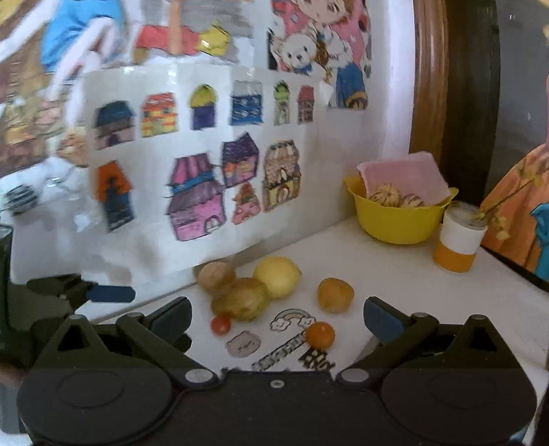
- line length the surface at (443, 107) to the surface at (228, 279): 52.0 cm.
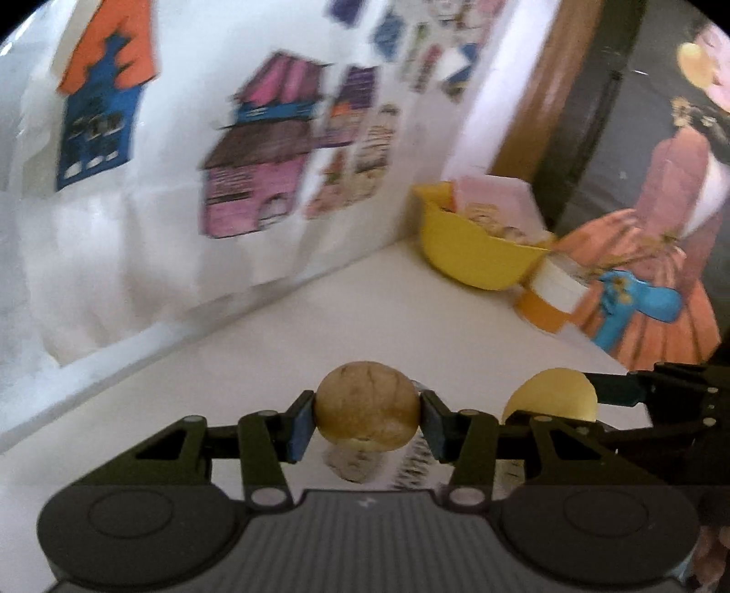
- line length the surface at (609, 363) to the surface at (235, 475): 56.0 cm.
